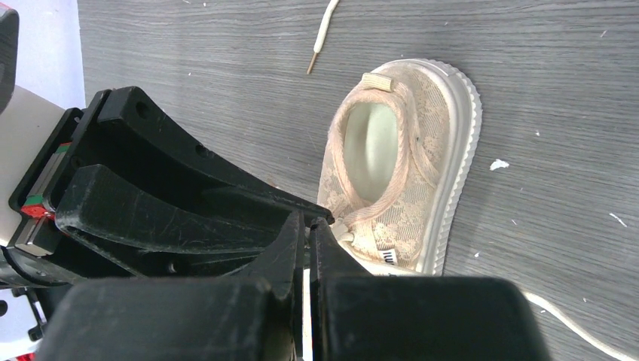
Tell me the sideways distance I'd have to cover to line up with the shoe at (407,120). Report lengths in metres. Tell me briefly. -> About 0.046 metres to the right, I think.
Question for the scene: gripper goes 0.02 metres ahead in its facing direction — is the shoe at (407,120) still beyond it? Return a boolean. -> True
